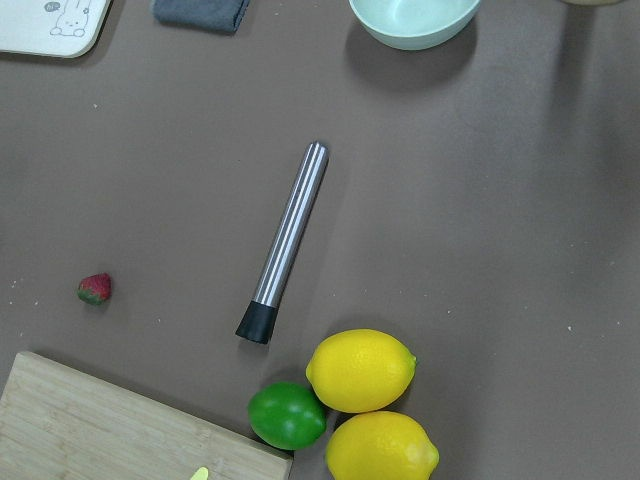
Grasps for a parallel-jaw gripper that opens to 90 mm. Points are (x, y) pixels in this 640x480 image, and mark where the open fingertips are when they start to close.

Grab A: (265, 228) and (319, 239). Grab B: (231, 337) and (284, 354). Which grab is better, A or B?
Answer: A

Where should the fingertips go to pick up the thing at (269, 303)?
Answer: [[269, 234], [309, 247]]

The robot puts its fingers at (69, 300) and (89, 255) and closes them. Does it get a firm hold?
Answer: No

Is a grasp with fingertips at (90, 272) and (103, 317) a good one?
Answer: Yes

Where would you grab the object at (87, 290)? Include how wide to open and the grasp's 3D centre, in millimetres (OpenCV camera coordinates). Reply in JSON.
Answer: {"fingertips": [[94, 314], [106, 264]], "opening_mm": 55, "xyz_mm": [-242, 56, 508]}

